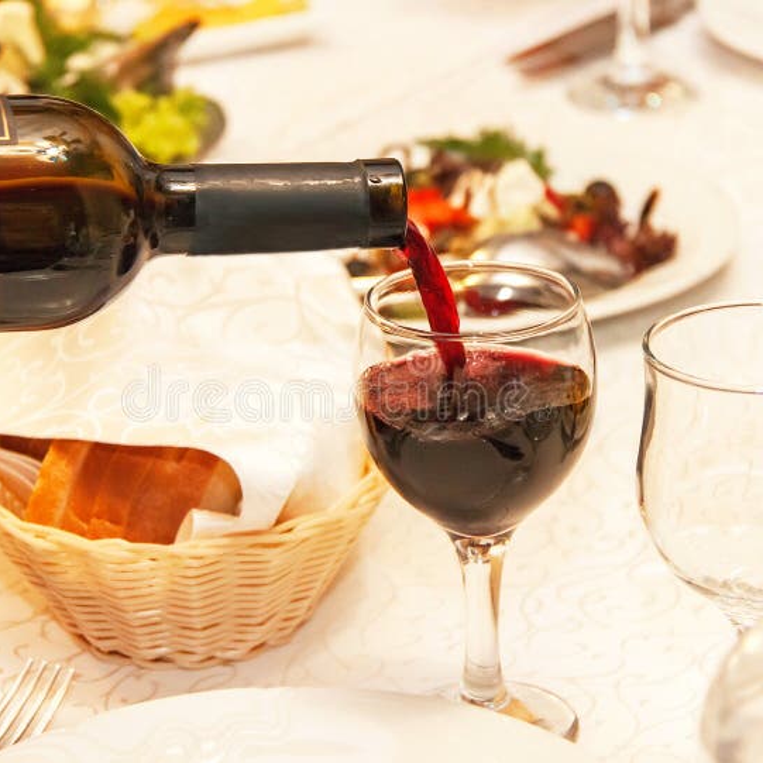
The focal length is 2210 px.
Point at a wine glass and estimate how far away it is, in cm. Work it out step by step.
Location: (478, 430)
Edges: (466, 265), (499, 710)
Size in pixels = sqrt((499 - 466)^2 + (710 - 265)^2) = 446 px
Physical size: about 14.3 cm
Distance = focal length * physical size / size in pixels = 2210 * 14.3 / 446 = 70.9 cm
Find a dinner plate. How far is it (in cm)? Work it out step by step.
Location: (670, 213)
Edges: (354, 281), (738, 224)
Size in pixels = sqrt((738 - 354)^2 + (281 - 224)^2) = 388 px
Physical size: about 19.3 cm
Distance = focal length * physical size / size in pixels = 2210 * 19.3 / 388 = 109.9 cm
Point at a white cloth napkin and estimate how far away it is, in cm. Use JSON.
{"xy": [176, 377], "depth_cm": 80.0}
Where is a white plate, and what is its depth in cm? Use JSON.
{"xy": [296, 731], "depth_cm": 70.1}
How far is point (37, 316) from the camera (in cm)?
68.1
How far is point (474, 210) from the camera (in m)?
1.11
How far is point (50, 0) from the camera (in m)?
1.37
